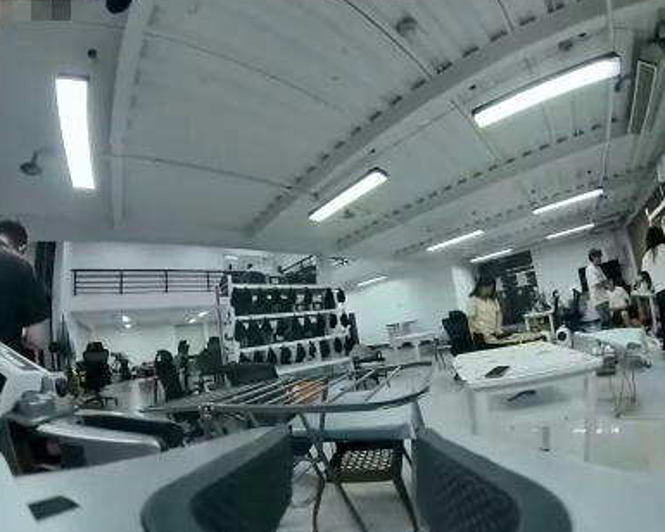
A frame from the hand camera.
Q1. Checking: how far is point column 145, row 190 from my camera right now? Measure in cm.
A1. 272.0 cm

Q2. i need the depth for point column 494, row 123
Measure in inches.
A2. 92.0 in

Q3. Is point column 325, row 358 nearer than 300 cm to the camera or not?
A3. no

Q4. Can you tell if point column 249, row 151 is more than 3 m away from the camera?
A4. no

